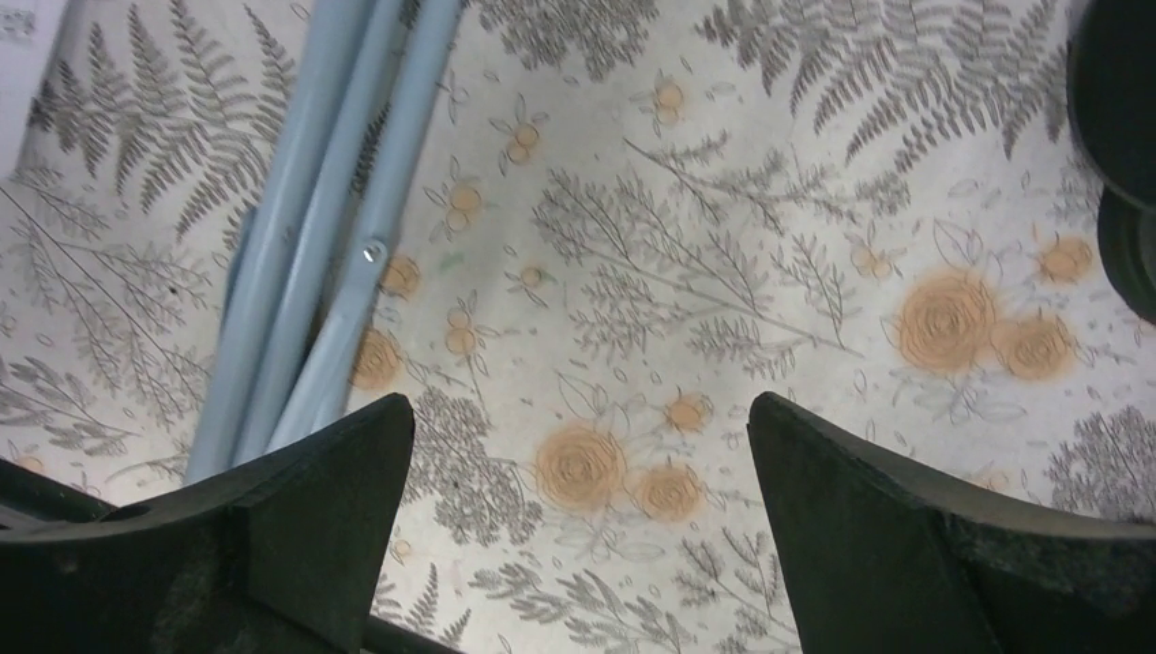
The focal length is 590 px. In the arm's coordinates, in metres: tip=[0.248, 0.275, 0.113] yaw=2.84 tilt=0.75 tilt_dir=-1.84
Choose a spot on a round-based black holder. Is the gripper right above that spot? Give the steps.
Round-based black holder: at (1114, 44)
Where the gripper would land: (590, 344)
Error right in the picture ~ 0.198 m
Error up in the picture ~ 0.116 m
Picture right, in the arm's axes = (cos(yaw), sin(yaw)) = (cos(2.84), sin(2.84)) = (-0.955, 0.297)
Picture up, in the arm's axes = (-sin(yaw), cos(yaw)) = (-0.297, -0.955)
Move = error right * picture right + error up * picture up = 0.198 * (-0.955, 0.297) + 0.116 * (-0.297, -0.955) = (-0.224, -0.052) m
Goal = tip + move = (0.248, 0.275) + (-0.224, -0.052) = (0.024, 0.223) m
Distance to move = sqrt((-0.224)**2 + (-0.052)**2) = 0.230 m
Lined up (within 0.02 m)? 0.230 >= 0.02, so no
